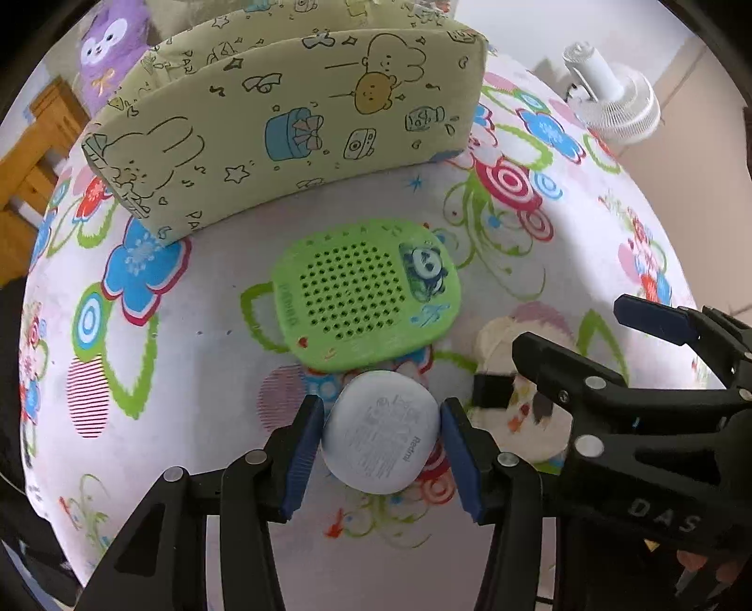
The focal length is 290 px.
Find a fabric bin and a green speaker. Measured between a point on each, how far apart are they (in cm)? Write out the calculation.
Fabric bin: at (283, 122), depth ≈ 10.0 cm
Green speaker: at (364, 293), depth ≈ 13.5 cm
Gap in the image plane ≈ 8.4 cm
Depth gap = 13.5 − 10.0 = 3.5 cm
Total distance = √(gap in the image plane² + depth gap²) = √(8.4² + 3.5²) = 9.1 cm
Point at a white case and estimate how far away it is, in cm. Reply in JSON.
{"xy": [381, 431], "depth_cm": 10.5}
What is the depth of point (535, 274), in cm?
15.7
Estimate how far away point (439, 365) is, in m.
0.138
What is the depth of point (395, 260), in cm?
14.2
